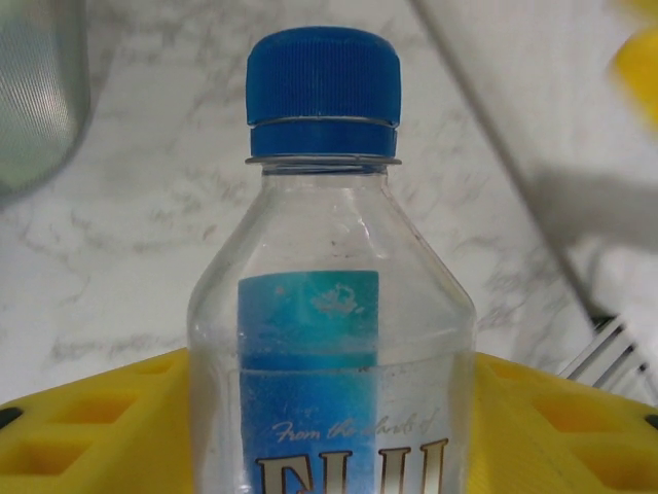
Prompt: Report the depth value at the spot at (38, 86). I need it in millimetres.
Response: 235 mm

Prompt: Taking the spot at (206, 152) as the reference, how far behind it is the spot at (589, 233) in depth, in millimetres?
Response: 171 mm

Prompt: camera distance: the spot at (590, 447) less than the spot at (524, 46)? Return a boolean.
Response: true

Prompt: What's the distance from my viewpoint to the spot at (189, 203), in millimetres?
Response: 367 mm

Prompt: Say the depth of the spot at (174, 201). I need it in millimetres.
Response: 361 mm

